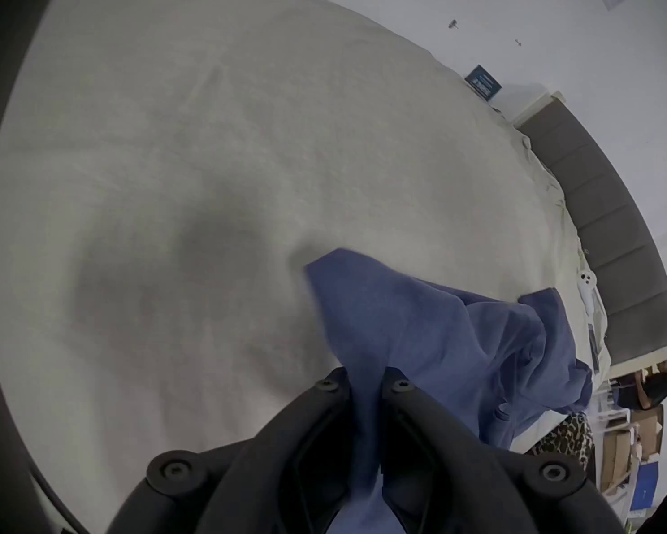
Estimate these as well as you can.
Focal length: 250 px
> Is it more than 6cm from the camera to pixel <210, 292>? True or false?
True.
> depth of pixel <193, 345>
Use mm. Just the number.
116
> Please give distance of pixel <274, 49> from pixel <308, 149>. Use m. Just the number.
0.174
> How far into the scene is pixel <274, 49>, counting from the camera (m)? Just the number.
0.228
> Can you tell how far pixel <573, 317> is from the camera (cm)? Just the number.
40.0
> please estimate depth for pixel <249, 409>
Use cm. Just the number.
11.7
